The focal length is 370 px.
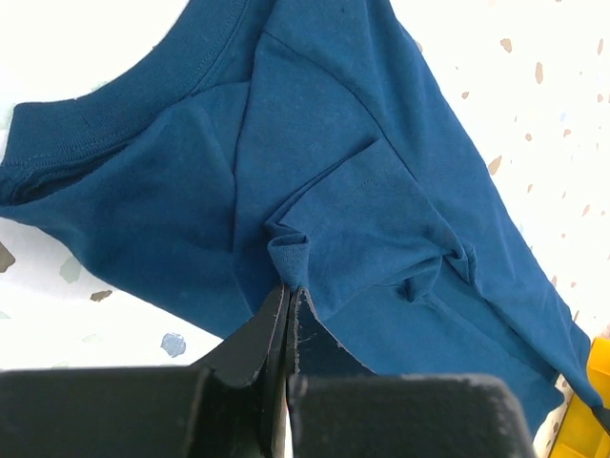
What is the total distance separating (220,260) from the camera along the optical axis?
0.653 ft

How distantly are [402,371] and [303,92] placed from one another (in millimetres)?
234

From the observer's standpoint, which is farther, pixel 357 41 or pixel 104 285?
pixel 357 41

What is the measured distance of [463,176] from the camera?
0.281 metres

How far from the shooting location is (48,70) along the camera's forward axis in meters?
0.145

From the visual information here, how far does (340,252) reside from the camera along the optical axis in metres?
0.233

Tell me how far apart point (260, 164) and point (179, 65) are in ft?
0.198

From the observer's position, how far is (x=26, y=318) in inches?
6.17

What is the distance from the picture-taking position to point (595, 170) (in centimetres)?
45.6

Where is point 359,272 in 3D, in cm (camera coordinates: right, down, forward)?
(3.1, 2.6, 23.7)

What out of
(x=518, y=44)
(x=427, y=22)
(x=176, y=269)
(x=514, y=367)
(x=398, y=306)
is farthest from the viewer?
(x=514, y=367)

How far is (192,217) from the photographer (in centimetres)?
18.5

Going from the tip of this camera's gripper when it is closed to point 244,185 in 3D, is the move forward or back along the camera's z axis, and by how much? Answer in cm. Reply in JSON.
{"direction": "forward", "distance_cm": 4.7}

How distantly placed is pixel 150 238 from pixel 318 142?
0.104 m

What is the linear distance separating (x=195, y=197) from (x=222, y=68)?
0.209 feet

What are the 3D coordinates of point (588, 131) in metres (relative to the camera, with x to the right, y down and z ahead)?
(0.321, -0.117, 0.424)

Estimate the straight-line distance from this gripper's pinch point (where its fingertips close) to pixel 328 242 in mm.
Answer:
84

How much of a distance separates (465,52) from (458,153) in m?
0.080

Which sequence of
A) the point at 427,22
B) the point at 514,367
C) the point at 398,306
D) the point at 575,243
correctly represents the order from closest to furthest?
the point at 427,22, the point at 398,306, the point at 514,367, the point at 575,243

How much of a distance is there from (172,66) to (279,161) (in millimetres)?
69

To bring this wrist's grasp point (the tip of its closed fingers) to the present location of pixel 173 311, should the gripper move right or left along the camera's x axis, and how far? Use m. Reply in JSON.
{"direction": "left", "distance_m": 0.062}

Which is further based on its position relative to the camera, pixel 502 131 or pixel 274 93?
pixel 502 131

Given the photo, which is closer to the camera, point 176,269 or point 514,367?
point 176,269

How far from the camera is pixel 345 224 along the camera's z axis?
0.761 ft

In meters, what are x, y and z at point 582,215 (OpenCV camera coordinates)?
(0.341, -0.021, 0.461)

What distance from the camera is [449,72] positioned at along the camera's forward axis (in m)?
0.275

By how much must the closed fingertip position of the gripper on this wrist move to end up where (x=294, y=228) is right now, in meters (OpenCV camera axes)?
(-0.001, -0.026, 0.062)
